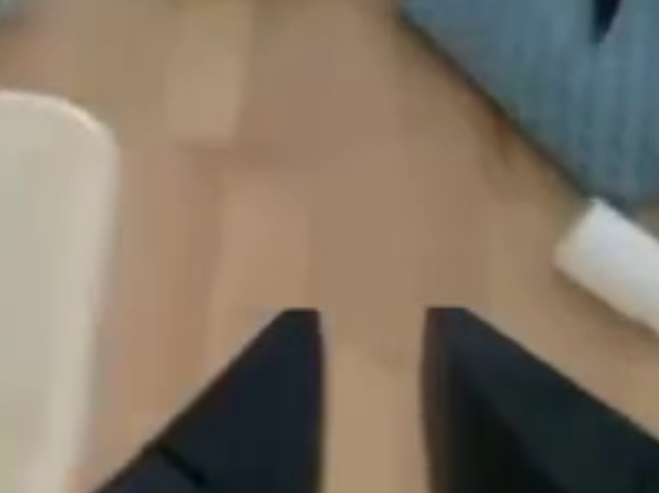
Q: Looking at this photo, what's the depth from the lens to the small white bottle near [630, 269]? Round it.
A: About 22 in
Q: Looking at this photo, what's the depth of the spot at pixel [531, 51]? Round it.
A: About 25 in
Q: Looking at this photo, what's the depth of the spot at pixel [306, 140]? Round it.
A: About 24 in
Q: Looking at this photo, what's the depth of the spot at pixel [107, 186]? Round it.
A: About 12 in
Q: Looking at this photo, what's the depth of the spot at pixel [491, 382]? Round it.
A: About 4 in
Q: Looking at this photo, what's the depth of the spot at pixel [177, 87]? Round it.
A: About 24 in
